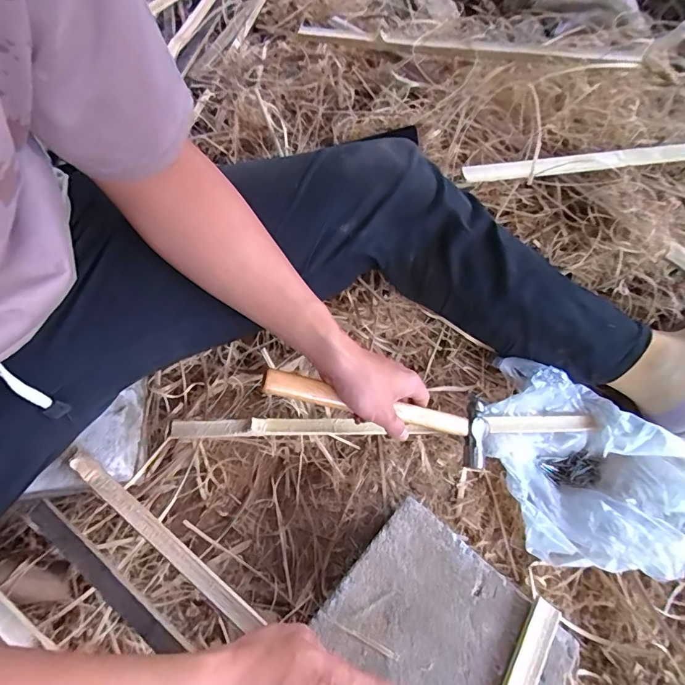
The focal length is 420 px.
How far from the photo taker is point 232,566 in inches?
19.18

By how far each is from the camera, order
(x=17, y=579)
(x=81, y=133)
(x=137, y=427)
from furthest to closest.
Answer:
1. (x=137, y=427)
2. (x=17, y=579)
3. (x=81, y=133)

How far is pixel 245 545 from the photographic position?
19.93 inches

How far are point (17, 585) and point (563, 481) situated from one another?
1.985 ft

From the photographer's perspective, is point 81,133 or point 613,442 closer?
point 81,133

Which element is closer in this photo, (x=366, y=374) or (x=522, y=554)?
(x=366, y=374)

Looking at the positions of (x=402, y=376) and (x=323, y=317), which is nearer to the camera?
(x=323, y=317)

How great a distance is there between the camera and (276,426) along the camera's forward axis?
0.51m

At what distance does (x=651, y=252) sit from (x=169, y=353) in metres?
0.55

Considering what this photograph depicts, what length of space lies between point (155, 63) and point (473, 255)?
13.73 inches

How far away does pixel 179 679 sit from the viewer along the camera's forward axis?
287 mm

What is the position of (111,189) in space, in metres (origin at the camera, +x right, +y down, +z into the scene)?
(-0.189, -0.125, 0.345)

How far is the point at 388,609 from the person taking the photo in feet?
1.34

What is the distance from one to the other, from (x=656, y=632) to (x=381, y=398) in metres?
0.40

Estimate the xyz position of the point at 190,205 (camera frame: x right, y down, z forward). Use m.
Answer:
(-0.127, -0.114, 0.351)

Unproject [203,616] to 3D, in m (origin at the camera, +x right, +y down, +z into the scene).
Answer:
(-0.155, 0.305, 0.470)

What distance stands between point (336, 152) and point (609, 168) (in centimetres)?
34.7

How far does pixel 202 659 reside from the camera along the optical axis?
30.5 cm

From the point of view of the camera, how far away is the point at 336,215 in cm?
42.8

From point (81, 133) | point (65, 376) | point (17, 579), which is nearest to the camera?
point (81, 133)

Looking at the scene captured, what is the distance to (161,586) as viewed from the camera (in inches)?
18.62

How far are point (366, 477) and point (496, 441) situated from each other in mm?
168

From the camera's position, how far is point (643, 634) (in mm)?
462
